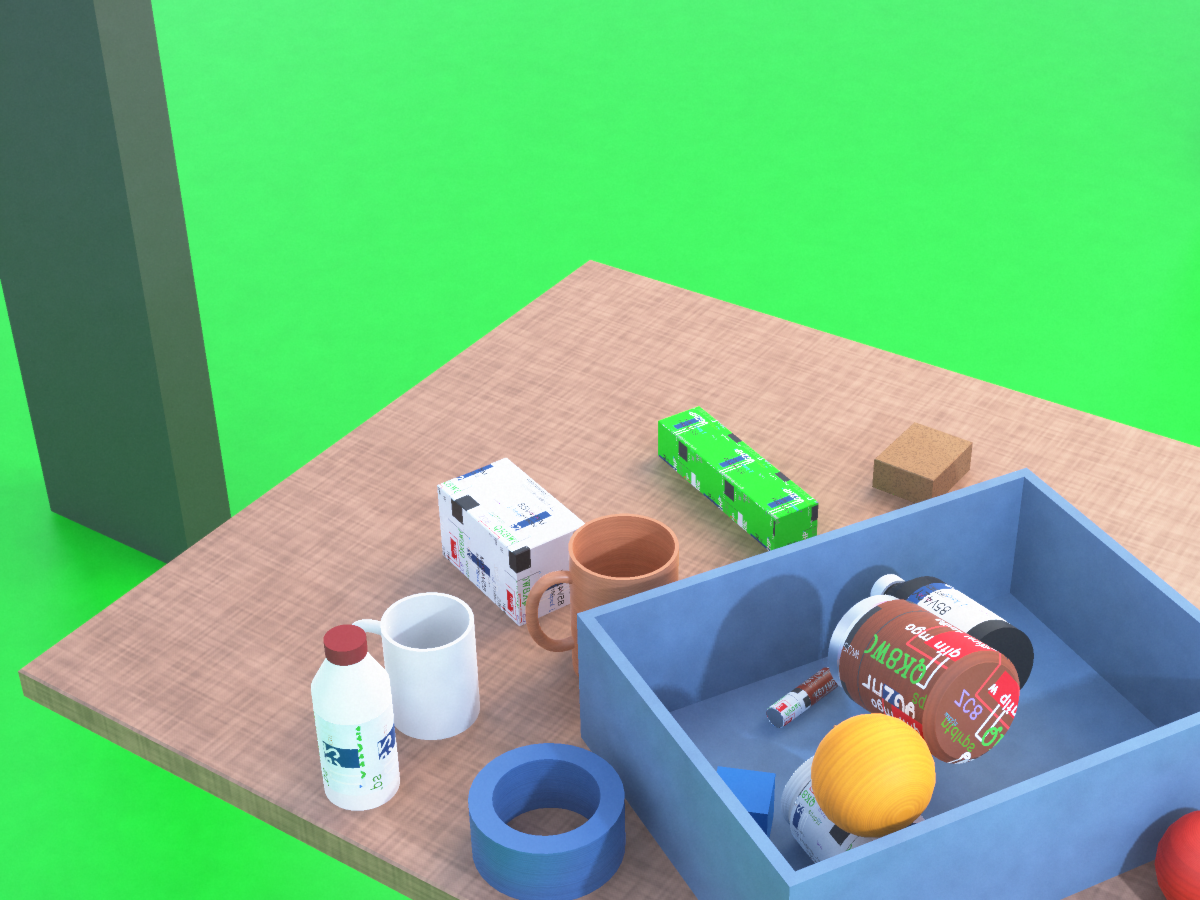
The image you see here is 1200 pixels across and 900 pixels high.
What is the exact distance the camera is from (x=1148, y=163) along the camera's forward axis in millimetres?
4091

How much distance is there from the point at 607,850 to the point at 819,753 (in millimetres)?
178

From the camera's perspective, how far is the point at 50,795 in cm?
258.4

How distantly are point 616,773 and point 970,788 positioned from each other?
0.26 meters

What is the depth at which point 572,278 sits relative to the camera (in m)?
2.08

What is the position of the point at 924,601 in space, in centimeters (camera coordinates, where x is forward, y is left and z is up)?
(142.4, -23.8, -11.1)

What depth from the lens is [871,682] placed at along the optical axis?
1.31m

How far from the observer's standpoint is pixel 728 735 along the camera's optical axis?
4.838ft

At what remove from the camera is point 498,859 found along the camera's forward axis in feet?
4.37

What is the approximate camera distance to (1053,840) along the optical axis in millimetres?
1295

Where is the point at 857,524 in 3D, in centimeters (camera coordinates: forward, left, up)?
(149.8, -19.8, -5.7)

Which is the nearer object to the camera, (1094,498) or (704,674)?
(704,674)

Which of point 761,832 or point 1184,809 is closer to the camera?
point 761,832

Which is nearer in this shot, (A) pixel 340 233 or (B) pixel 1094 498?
(B) pixel 1094 498

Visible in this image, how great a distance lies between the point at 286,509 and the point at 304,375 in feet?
5.72

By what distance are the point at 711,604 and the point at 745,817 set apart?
0.25m

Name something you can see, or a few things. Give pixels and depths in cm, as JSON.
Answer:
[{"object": "box", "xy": [737, 479], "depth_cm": 169.1}]

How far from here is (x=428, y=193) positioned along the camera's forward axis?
4.04 meters
